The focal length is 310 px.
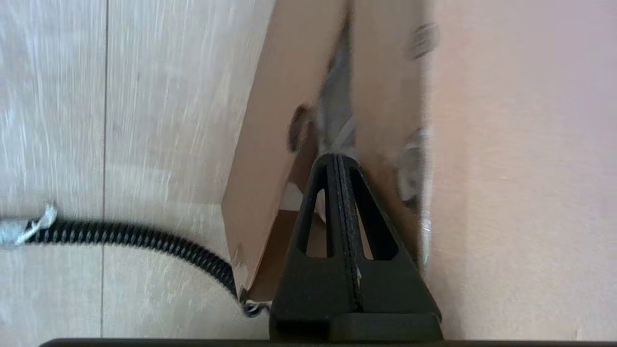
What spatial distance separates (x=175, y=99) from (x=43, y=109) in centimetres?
9.5

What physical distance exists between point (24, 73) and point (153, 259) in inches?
8.42

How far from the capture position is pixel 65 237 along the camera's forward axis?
27.8 centimetres

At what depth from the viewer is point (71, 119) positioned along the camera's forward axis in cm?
24.7

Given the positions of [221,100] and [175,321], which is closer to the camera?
[221,100]

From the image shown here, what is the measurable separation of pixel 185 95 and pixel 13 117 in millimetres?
122

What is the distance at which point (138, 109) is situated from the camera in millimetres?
260

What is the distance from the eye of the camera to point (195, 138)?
292 millimetres

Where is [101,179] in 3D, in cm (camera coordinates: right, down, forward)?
(-18.7, 0.3, 28.0)

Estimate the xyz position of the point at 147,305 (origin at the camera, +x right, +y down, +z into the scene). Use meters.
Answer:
(-0.201, 0.161, 0.387)

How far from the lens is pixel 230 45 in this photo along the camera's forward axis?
0.26m

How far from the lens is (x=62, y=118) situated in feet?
0.80

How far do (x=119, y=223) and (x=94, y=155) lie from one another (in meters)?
0.07

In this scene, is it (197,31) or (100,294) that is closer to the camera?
(197,31)

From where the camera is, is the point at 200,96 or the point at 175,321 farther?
the point at 175,321

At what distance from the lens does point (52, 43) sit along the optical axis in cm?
21.6

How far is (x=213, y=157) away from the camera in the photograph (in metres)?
0.31

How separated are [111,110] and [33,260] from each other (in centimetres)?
17.8

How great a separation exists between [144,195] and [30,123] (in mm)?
103

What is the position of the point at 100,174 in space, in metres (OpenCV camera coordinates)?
(-0.186, -0.002, 0.277)

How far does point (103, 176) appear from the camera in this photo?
27.9cm
